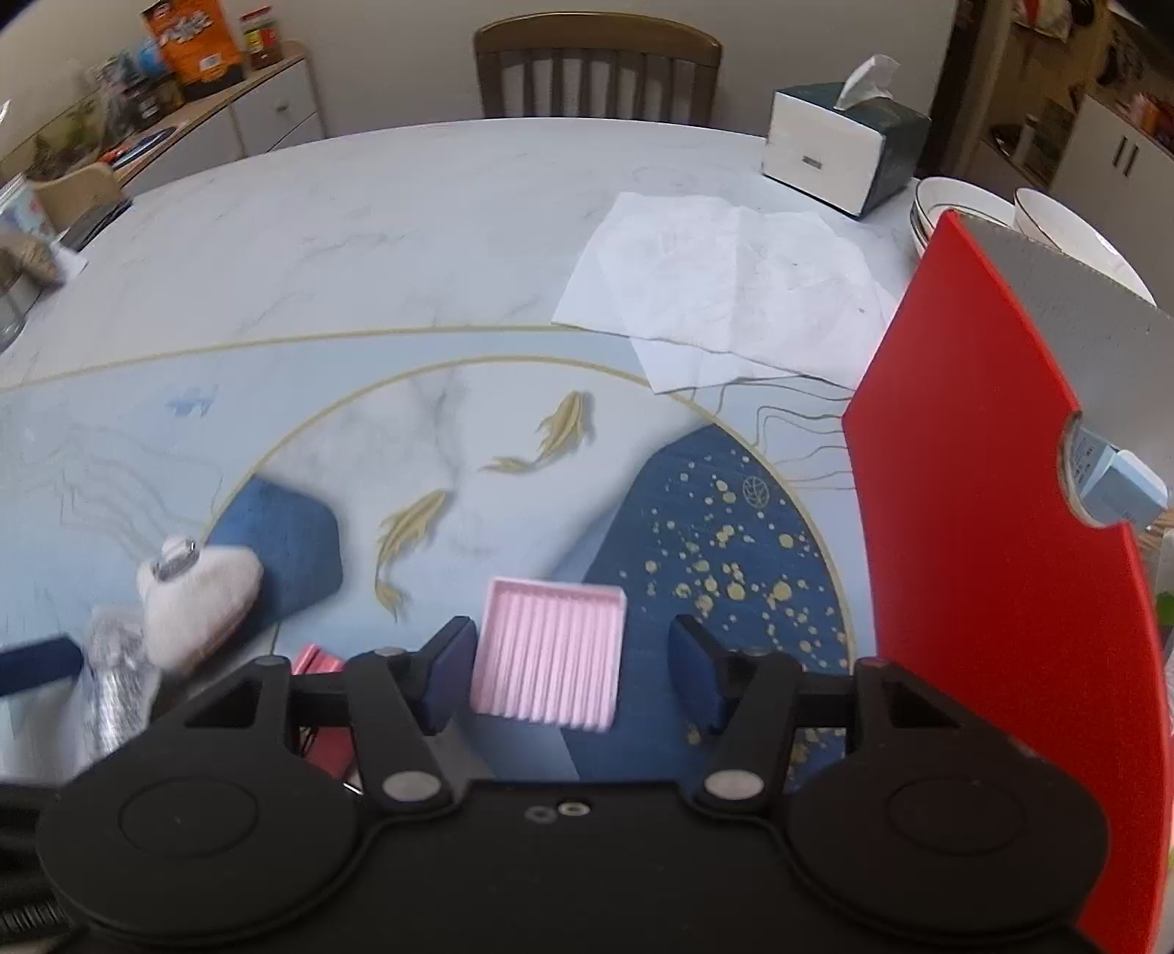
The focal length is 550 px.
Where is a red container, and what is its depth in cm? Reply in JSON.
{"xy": [1006, 587], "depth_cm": 10.0}
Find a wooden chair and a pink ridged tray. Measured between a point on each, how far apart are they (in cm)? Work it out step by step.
Wooden chair: at (594, 70), depth ≈ 79.8 cm
Pink ridged tray: at (551, 652), depth ≈ 15.8 cm
Offset across the image ≈ 86.2 cm
Depth offset = 79.8 - 15.8 = 64.0 cm
Distance = √(offset across the image² + depth offset²) = √(86.2² + 64.0²) = 107.4 cm
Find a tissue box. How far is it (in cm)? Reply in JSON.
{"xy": [837, 147], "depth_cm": 28.2}
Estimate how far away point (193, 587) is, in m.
0.143
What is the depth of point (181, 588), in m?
0.141
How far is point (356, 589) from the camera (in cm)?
17.6
